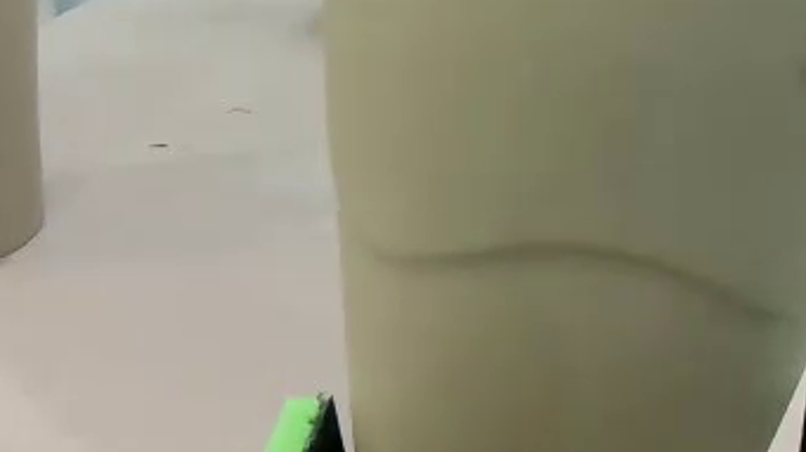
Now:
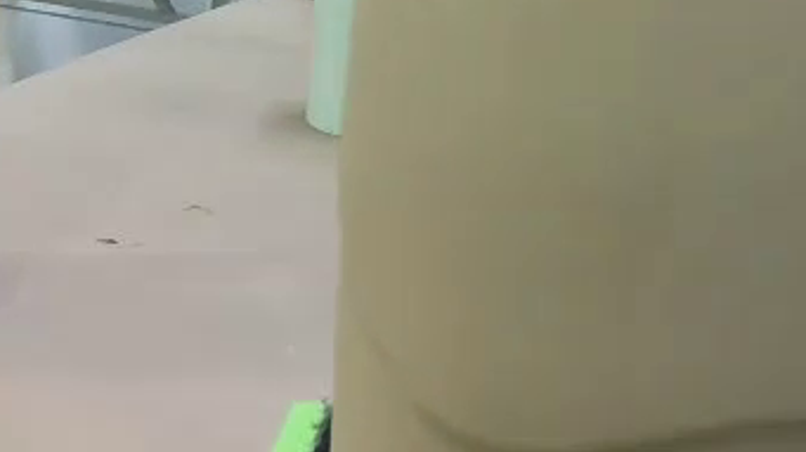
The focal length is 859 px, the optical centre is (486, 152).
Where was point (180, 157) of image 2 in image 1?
[220, 66]
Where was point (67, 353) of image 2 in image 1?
[125, 246]
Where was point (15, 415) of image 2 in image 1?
[82, 302]
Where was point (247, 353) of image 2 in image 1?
[287, 232]
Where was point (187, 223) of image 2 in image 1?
[230, 125]
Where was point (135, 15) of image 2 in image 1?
out of view
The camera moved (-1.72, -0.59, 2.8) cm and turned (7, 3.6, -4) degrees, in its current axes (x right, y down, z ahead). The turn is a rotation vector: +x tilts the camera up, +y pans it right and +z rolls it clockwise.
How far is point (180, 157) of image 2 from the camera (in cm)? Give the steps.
Same point in image 1: (220, 66)
Lens distortion: too large to triangulate
Depth: about 44.0 cm
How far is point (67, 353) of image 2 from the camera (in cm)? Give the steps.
Same point in image 1: (125, 246)
Lens distortion: too large to triangulate
Depth: about 24.9 cm
